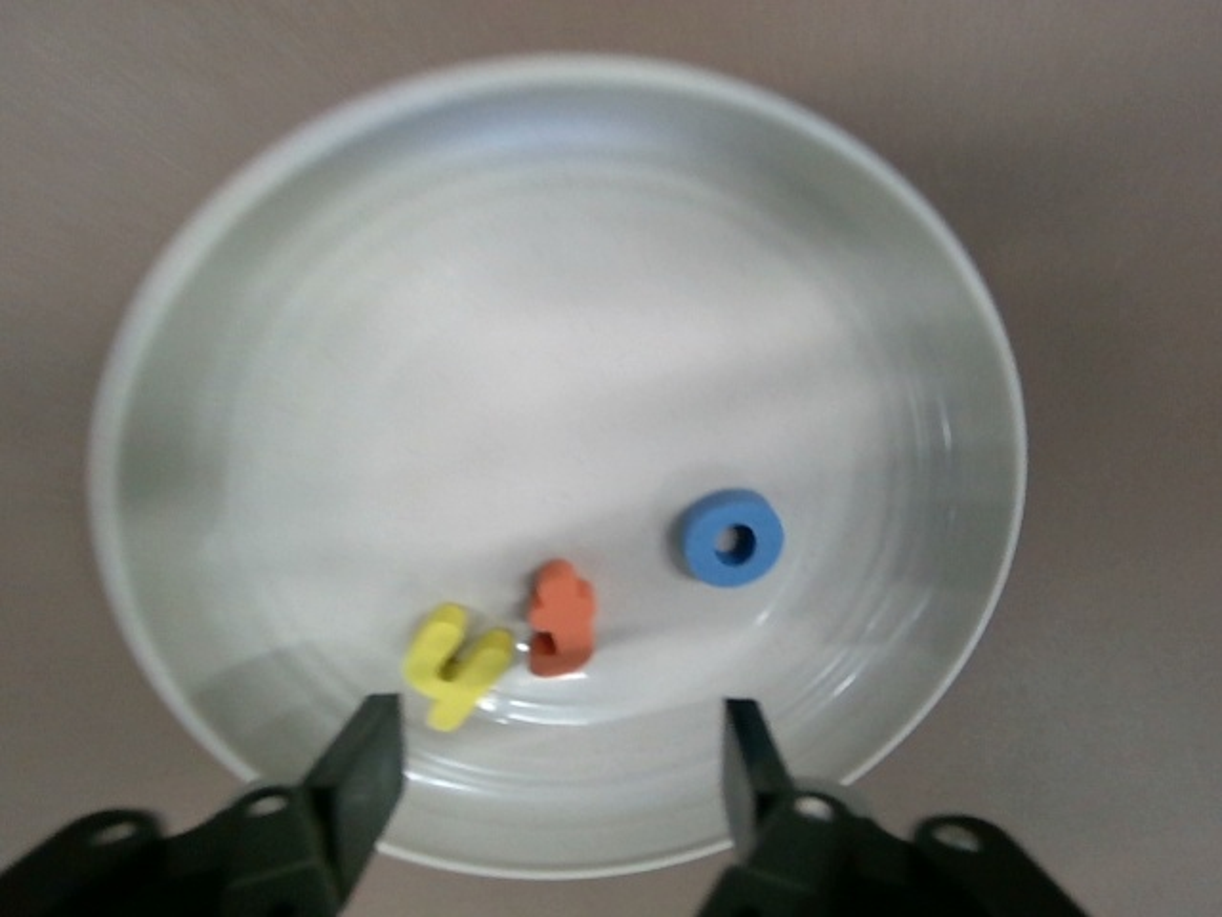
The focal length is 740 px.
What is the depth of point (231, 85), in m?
0.140
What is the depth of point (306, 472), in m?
0.169
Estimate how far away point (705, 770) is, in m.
0.211
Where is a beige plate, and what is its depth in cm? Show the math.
Location: (287, 308)
Edge pixels: (88, 469), (1024, 469)
Size in pixels = 1024 - 88 = 936 px
Actual size ≈ 19.1 cm
Depth = focal length × actual size / size in pixels = 740 × 19.1 / 936 = 15.1 cm
